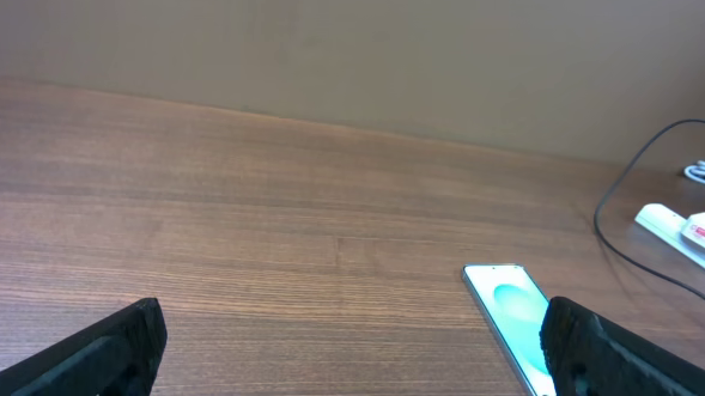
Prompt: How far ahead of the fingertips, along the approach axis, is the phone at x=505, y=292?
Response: Still 20.5 centimetres.

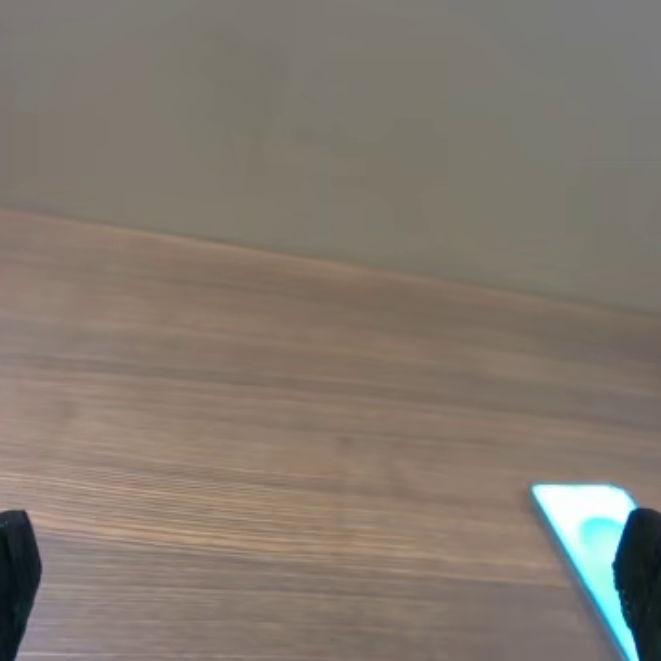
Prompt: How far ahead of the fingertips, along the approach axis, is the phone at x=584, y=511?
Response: Still 20.6 centimetres.

